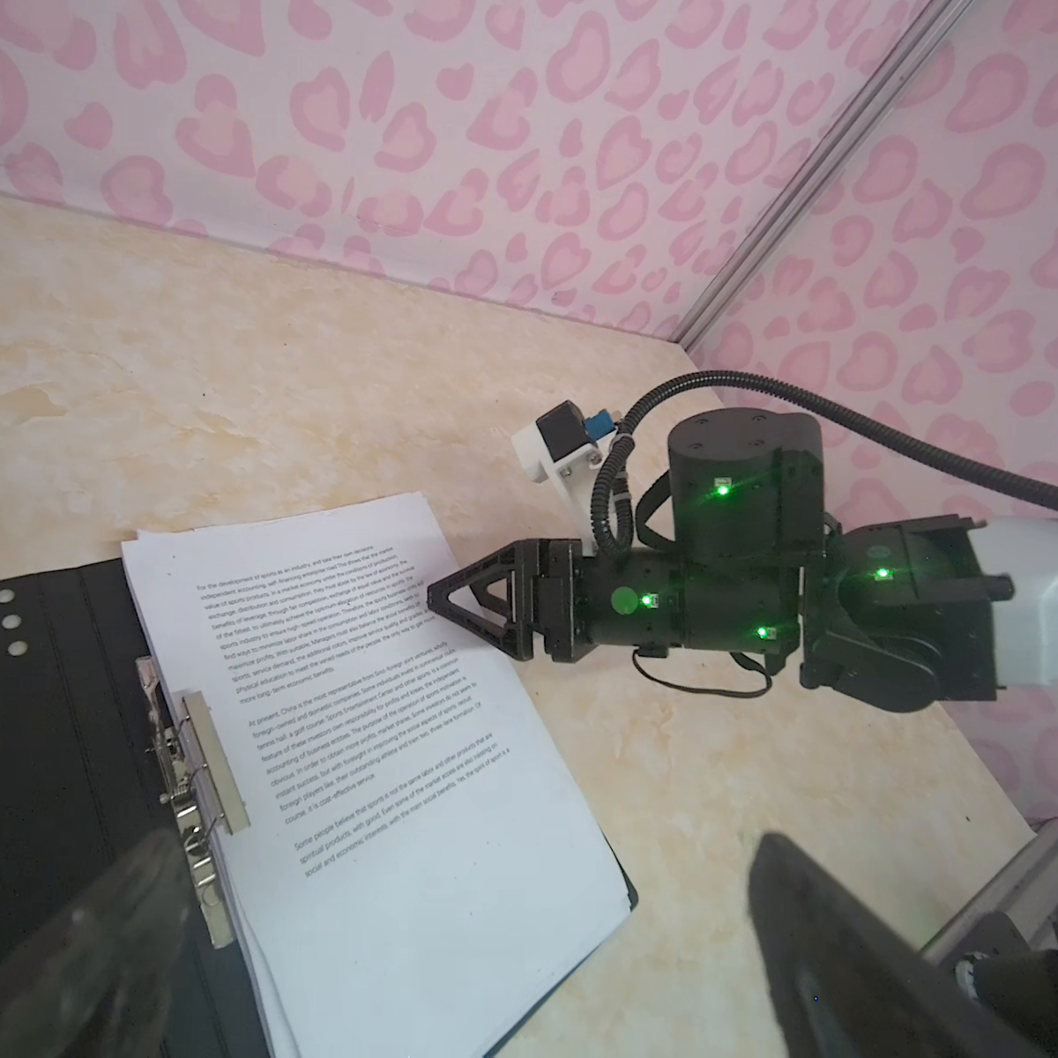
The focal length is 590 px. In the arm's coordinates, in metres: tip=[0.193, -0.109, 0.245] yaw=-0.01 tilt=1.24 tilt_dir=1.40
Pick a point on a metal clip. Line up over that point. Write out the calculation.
Metal clip: at (203, 778)
Spot straight below the gripper: (219, 1017)
Error right in the image ≈ -0.032 m
Error up in the image ≈ 0.087 m
Image right, in the arm's axes = (cos(yaw), sin(yaw)) = (cos(-0.01), sin(-0.01)) = (1.000, -0.010)
Image up, in the arm's axes = (-sin(yaw), cos(yaw)) = (0.010, 1.000)
Move = error right × image right + error up × image up = -0.032 × (1.000, -0.010) + 0.087 × (0.010, 1.000) = (-0.031, 0.087) m
New position = tip + move = (0.193, -0.109) + (-0.031, 0.087) = (0.162, -0.022) m
Length of the move = √((-0.031)² + 0.087²) = 0.092 m
Lined up already (within 0.02 m)? 0.092 ≥ 0.02, so no
